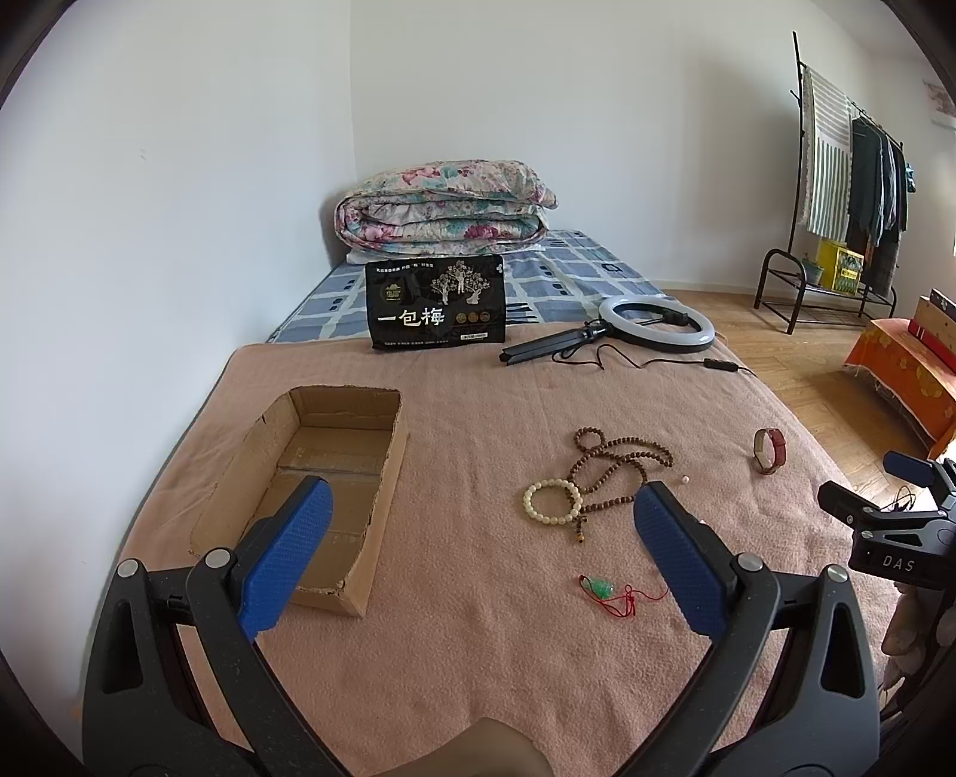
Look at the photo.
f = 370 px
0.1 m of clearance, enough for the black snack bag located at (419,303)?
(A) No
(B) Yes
A

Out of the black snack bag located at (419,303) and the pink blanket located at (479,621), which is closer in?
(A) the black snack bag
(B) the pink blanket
B

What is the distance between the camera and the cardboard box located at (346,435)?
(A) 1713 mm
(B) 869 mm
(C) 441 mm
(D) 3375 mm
C

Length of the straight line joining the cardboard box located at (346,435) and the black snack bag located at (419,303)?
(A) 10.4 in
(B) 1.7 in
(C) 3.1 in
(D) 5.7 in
A

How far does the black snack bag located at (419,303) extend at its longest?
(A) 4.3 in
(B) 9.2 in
B

